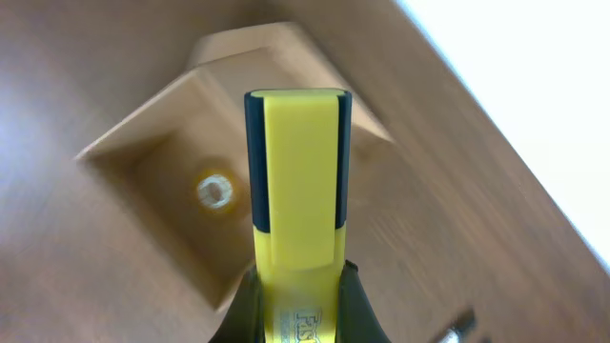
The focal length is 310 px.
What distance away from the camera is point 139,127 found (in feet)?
1.018

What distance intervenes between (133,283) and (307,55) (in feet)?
1.179

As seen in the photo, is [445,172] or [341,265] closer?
[341,265]

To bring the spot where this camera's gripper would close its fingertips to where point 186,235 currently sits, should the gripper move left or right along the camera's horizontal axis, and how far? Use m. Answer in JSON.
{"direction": "left", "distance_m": 0.140}

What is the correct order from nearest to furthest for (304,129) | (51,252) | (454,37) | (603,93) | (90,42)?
(304,129) < (603,93) < (51,252) < (90,42) < (454,37)

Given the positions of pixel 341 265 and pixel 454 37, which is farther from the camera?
pixel 454 37

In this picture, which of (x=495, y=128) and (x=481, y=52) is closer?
(x=481, y=52)

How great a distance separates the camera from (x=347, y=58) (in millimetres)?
428

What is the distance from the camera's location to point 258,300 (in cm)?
7.5

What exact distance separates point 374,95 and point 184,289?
350mm

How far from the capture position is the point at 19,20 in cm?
36.6

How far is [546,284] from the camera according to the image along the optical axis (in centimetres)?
44.7

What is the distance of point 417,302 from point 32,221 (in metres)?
0.483

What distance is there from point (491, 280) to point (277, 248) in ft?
1.547

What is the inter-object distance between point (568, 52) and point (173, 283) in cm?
50.2

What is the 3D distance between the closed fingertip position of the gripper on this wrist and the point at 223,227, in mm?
306

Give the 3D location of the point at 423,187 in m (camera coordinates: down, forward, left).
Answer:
(0.023, 0.429, -0.169)

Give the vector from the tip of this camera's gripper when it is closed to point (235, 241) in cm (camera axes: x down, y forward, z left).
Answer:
(5.3, 28.9, 8.2)

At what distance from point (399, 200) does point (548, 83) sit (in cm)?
21.8

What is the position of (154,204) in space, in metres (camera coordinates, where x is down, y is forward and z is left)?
(0.041, 0.372, 0.178)

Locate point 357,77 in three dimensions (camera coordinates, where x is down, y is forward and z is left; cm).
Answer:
(-12.9, 42.8, -7.7)

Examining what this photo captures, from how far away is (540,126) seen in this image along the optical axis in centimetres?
39.6

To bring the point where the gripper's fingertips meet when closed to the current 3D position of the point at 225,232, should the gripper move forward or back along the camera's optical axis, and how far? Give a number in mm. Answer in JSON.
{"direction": "forward", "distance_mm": 287}

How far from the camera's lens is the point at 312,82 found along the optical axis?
1.370 feet

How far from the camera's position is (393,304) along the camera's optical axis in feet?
1.340

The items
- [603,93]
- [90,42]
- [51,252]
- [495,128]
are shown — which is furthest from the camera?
[495,128]

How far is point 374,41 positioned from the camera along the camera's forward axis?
43.7 centimetres
